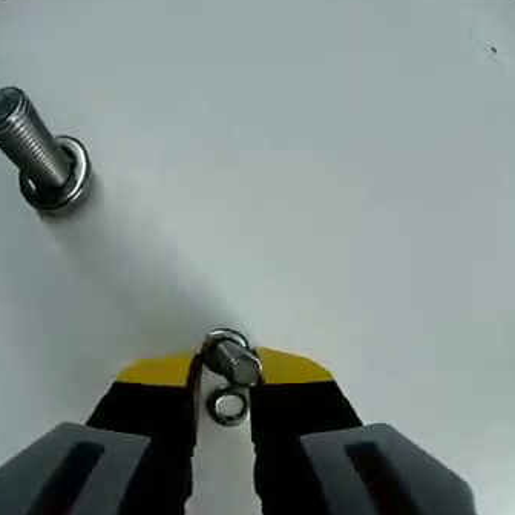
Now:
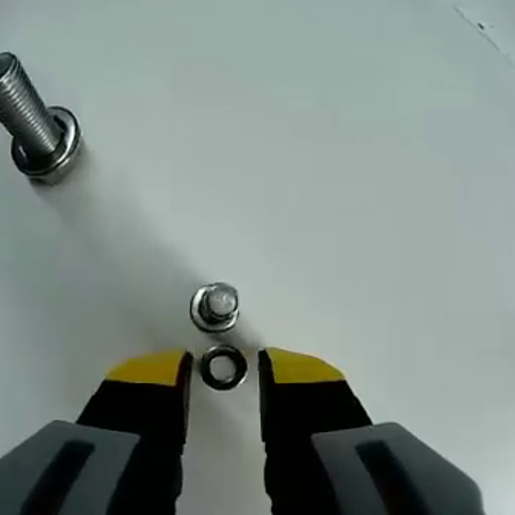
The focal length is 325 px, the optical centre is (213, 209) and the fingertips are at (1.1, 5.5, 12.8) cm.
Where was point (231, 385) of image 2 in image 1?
[238, 422]
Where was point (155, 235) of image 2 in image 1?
[166, 267]
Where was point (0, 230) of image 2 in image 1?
[9, 259]
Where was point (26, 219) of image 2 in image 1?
[36, 250]
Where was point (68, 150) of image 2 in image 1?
[79, 185]
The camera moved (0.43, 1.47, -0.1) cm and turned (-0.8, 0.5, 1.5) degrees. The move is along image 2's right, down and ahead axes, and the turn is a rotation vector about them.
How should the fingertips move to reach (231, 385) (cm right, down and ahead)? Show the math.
Match in image 1: (238, 422)
Lens distortion: too large to triangulate
Depth ~ 11.8 cm
Right of the camera ~ 0.7 cm
Down from the camera ~ 7.1 cm
From the fingertips = (right, down, depth) - fingertips = (0.7, 7.1, 11.8) - (1.1, 5.5, 12.8) = (-0.4, 1.6, -1.0) cm
Between the fingers? maybe
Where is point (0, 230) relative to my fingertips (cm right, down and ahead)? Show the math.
Match in image 1: (9, 259)
Lens distortion: too large to triangulate
Depth ~ 13.6 cm
Right of the camera ~ -10.6 cm
Down from the camera ~ 1.0 cm
From the fingertips = (right, down, depth) - fingertips = (-10.6, 1.0, 13.6) - (1.1, 5.5, 12.8) = (-11.7, -4.5, 0.8) cm
Between the fingers? no
